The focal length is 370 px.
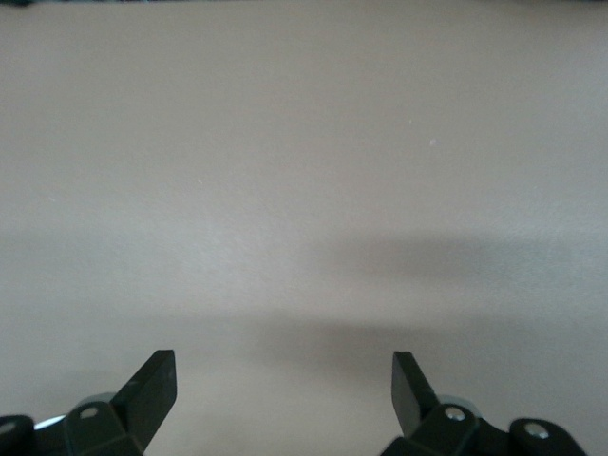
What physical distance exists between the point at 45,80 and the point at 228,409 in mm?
305

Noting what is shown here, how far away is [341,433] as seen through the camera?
26.2cm

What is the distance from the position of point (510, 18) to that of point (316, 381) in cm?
30.6

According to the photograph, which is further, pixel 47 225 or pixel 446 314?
pixel 47 225

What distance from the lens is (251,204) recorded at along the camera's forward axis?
0.919ft

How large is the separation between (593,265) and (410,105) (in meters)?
0.17

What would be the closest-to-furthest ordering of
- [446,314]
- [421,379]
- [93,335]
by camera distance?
[421,379], [446,314], [93,335]

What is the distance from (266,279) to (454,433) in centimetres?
19.3

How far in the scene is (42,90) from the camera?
0.30 metres

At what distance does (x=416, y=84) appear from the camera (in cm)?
27.6

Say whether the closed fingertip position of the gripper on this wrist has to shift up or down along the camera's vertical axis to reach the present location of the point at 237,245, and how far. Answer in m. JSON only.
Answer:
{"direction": "up", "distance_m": 0.052}

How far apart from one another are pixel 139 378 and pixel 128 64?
0.27 metres

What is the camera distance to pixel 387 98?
0.28 metres

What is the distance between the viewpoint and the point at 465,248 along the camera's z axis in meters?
0.26

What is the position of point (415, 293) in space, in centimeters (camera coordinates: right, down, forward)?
(7.8, 4.4, 26.5)

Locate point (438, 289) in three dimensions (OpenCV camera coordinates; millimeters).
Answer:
(94, 41, 263)

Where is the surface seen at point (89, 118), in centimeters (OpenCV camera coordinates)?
(-17.7, -9.3, 29.8)

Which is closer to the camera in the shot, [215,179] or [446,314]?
[446,314]

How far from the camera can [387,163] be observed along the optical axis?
273mm

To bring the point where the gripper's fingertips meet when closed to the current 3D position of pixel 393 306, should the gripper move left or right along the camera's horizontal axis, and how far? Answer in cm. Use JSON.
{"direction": "right", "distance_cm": 7.3}

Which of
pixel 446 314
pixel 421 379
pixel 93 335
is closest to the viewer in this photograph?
pixel 421 379

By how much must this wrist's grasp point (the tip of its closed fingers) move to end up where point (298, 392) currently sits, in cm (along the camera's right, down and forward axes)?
(0.4, 5.5, 10.2)

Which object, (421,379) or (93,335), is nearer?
(421,379)

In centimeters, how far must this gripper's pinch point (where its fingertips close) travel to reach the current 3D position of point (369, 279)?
12.1

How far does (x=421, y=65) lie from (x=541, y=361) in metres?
0.23

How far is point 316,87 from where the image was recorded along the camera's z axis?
0.28 m

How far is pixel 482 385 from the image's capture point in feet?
0.84
